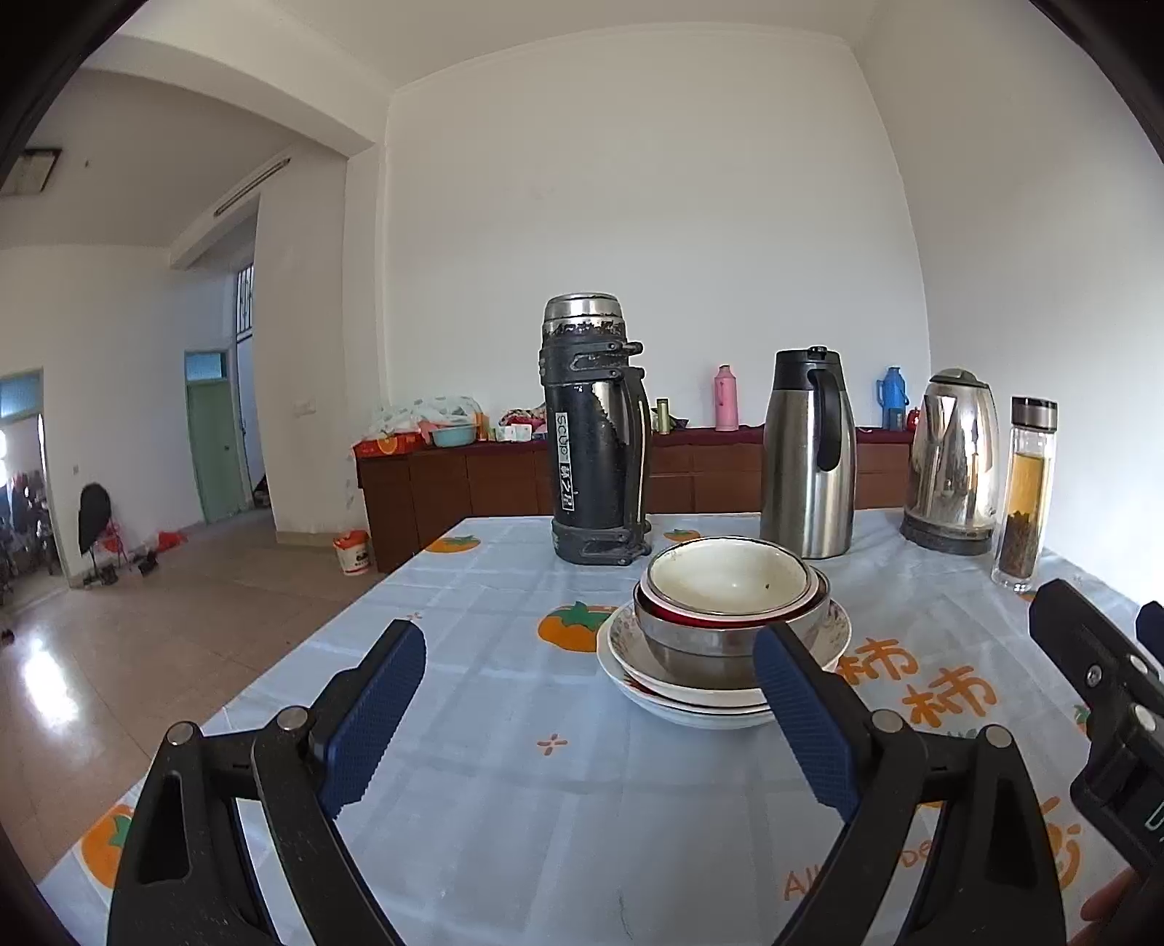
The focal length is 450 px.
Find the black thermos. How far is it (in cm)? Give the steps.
Location: (594, 437)
Opposite edges: (586, 292), (608, 564)
Apparent span = sqrt((608 - 586)^2 + (564 - 292)^2) = 273 px
True span: about 33.2 cm
Distance from the camera = focal length * true span / apparent span = 450 * 33.2 / 273 = 54.7 cm
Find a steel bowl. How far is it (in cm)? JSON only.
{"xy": [721, 641], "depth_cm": 22.5}
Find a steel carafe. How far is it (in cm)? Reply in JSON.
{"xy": [808, 455], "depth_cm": 49.0}
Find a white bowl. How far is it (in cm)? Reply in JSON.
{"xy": [728, 575], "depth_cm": 30.9}
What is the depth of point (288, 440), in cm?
312.9
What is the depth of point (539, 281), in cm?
248.5
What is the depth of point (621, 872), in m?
0.158
